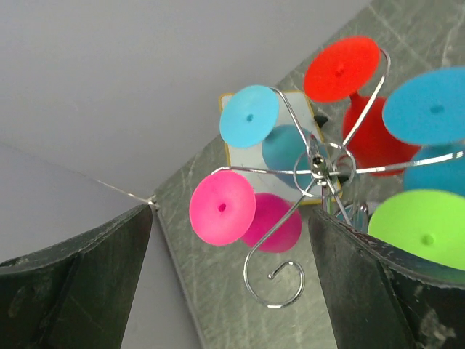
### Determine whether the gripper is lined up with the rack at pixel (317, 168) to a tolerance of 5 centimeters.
no

